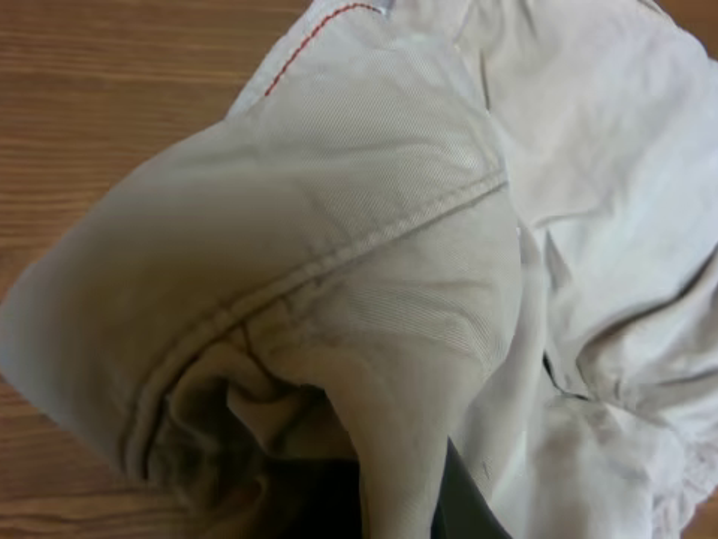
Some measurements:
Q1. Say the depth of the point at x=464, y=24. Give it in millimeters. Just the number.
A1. 277

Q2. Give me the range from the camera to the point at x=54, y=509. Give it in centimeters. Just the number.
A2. 25.3

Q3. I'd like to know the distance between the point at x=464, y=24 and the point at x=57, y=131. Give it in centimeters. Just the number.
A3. 22.7

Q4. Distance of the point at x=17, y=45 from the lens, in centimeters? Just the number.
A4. 26.0

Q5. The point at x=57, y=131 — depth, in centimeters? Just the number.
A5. 26.1

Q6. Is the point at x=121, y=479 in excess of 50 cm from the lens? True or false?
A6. False.

